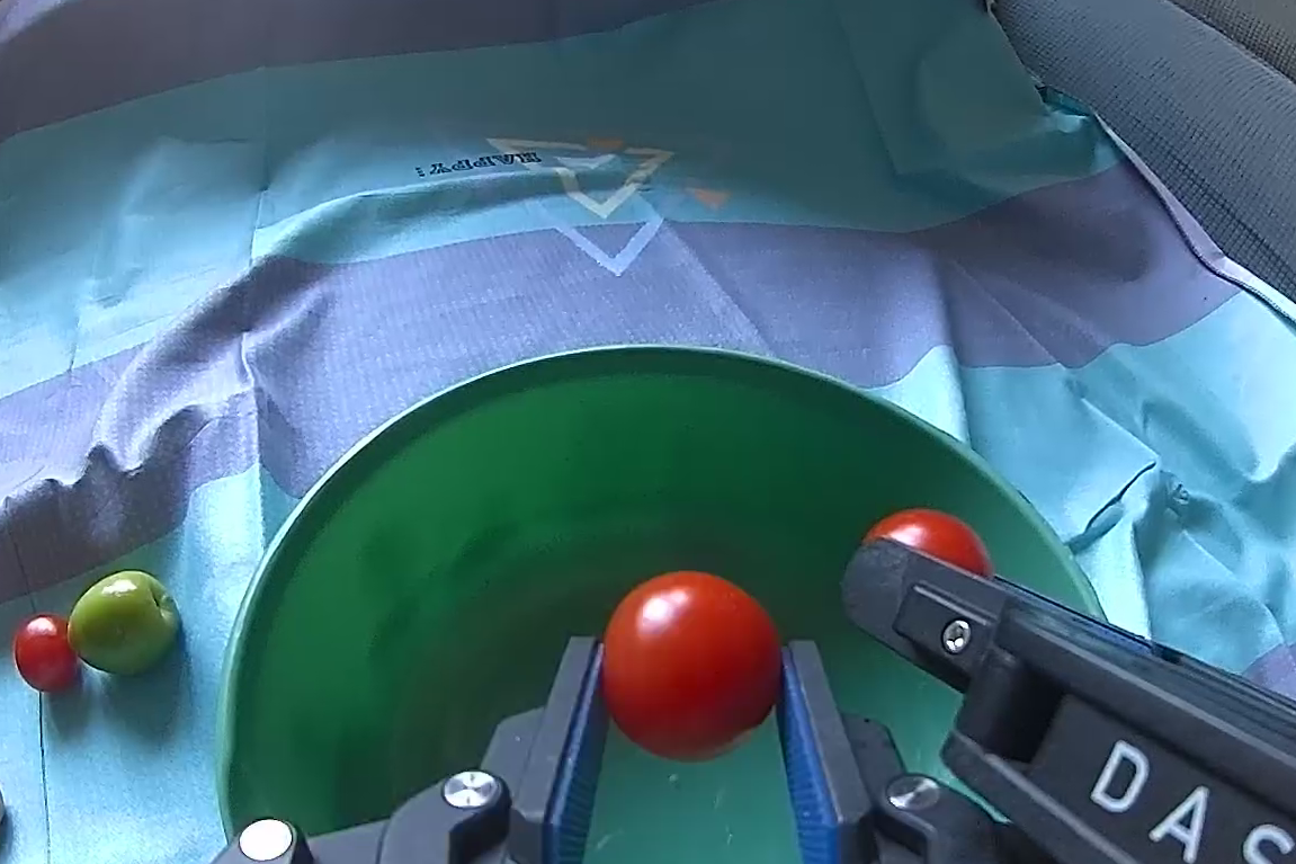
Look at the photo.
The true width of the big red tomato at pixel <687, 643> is 3 centimeters.
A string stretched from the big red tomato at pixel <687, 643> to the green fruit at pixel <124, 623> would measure 19 centimeters.
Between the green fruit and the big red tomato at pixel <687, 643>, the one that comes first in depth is the big red tomato.
